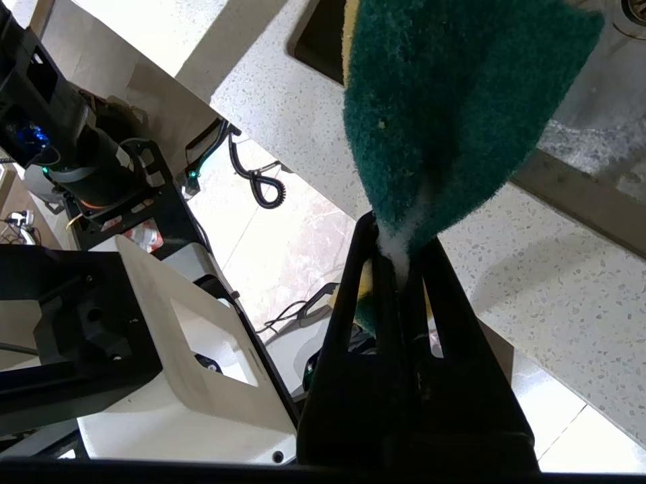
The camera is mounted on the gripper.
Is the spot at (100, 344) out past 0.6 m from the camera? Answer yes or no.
No.
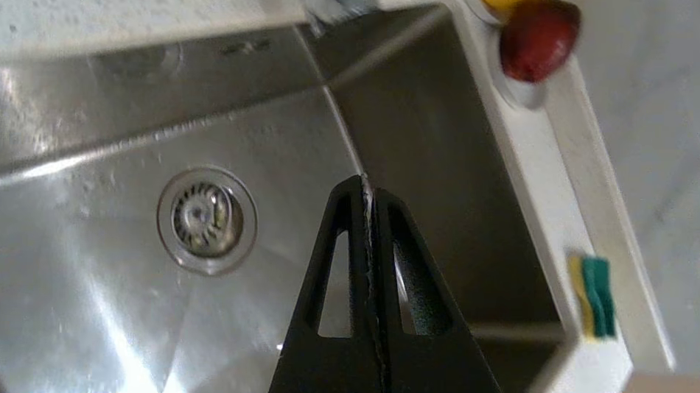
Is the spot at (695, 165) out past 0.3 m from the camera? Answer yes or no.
Yes.
